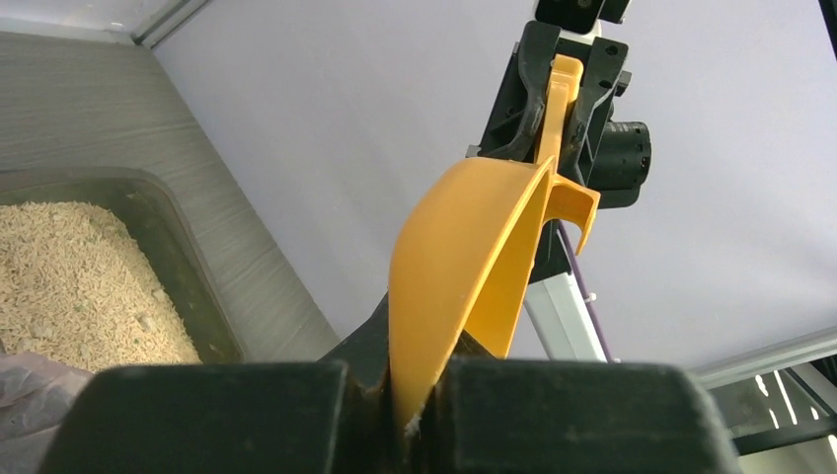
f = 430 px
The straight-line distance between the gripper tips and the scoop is 66 mm.
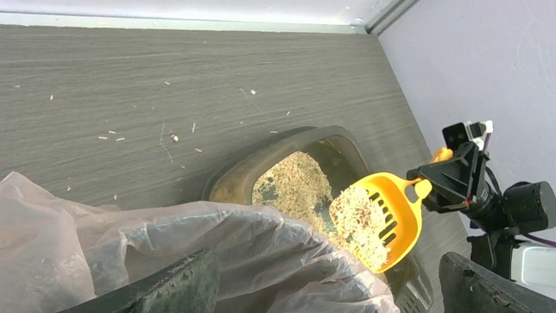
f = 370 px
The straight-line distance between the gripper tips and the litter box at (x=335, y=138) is 386 mm.
